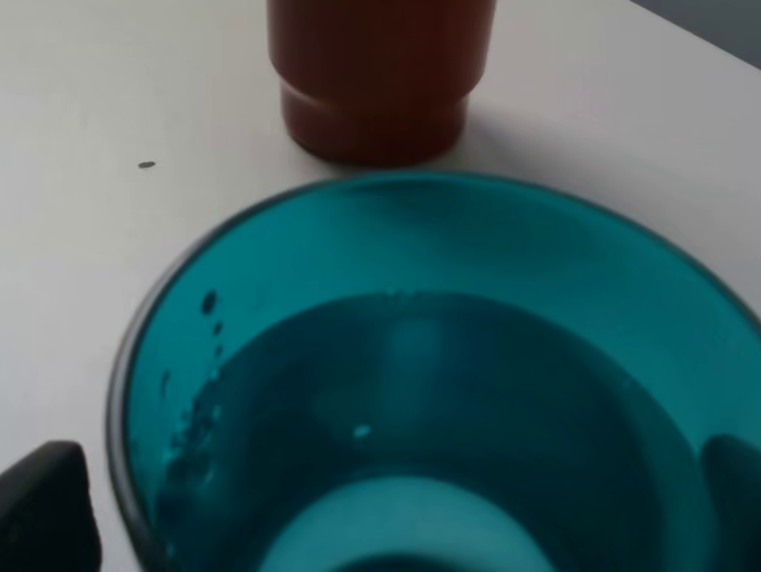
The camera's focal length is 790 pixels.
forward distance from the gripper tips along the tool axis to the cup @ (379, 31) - 15.1 centimeters
